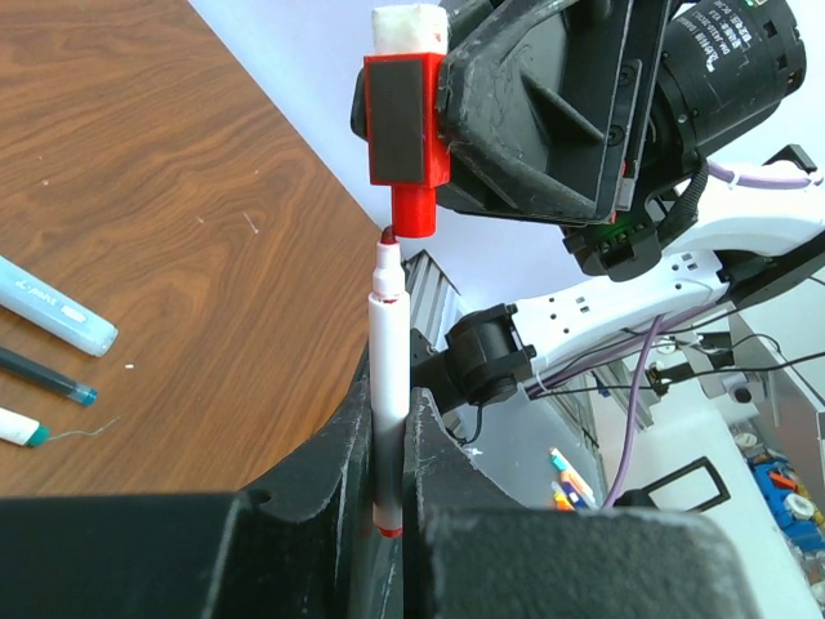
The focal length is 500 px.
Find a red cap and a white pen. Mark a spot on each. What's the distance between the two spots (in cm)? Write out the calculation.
Red cap: at (414, 200), depth ≈ 10.0 cm
White pen: at (388, 297), depth ≈ 10.6 cm
Difference across the image ≈ 2.0 cm
Depth difference = 10.6 − 10.0 = 0.6 cm
Total distance = √(difference across the image² + depth difference²) = √(2.0² + 0.6²) = 2.1 cm
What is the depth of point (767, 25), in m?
0.200
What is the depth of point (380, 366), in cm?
11.4
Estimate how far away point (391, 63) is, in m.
0.089
